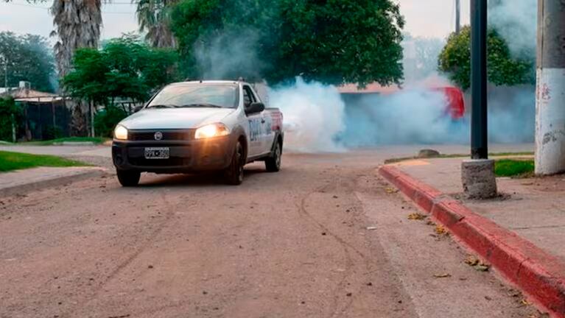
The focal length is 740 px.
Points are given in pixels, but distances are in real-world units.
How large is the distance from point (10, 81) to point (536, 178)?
210 feet

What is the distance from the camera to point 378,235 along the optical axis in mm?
7605

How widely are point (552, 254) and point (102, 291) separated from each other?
3.45 meters

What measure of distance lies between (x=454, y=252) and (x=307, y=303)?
2.23m

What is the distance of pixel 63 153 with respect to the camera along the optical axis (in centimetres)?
2228

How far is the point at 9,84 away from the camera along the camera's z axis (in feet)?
219

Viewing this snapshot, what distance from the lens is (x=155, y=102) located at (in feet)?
42.7

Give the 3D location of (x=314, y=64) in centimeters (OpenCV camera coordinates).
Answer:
(138, -403, 3153)

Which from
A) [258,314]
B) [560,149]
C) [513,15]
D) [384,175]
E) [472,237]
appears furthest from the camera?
[513,15]

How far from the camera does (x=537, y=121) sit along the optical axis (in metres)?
10.9

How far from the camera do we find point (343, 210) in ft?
31.0

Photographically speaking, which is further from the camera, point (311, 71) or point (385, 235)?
point (311, 71)

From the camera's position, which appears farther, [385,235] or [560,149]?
[560,149]

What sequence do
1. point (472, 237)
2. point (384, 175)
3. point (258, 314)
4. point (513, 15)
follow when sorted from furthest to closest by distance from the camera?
point (513, 15) > point (384, 175) > point (472, 237) > point (258, 314)

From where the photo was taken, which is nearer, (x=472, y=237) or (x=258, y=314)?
(x=258, y=314)

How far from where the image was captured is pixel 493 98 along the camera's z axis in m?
34.2

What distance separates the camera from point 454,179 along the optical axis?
444 inches

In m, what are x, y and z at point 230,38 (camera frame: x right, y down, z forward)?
(-2.09, -4.88, 30.02)

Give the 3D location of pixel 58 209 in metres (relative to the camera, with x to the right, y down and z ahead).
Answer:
(-2.93, 0.66, 9.70)

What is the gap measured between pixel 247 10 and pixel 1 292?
2508 cm

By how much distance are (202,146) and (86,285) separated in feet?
19.2

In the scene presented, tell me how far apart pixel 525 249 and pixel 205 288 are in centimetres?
258

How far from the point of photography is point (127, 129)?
1158cm
